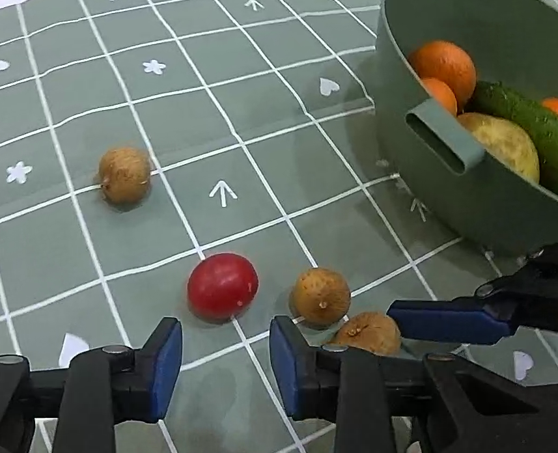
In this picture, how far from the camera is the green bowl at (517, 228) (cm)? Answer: 20.4cm
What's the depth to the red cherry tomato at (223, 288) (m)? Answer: 0.195m
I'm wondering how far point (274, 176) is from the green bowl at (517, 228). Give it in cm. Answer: 12.6cm
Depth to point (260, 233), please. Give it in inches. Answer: 9.3in
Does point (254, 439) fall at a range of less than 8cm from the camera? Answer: no
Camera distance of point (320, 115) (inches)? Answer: 11.2in
